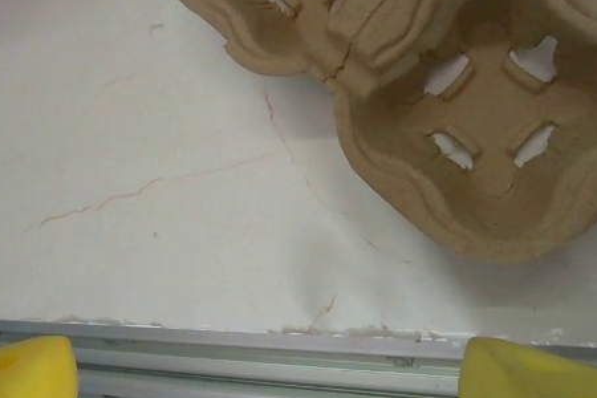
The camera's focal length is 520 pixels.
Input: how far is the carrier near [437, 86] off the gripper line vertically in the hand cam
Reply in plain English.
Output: A correction of 0.4 centimeters up.
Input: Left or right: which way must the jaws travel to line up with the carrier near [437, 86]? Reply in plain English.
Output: Right, no doubt.
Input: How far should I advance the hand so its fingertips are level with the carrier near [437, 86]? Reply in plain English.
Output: Looks like 15.9 centimeters.
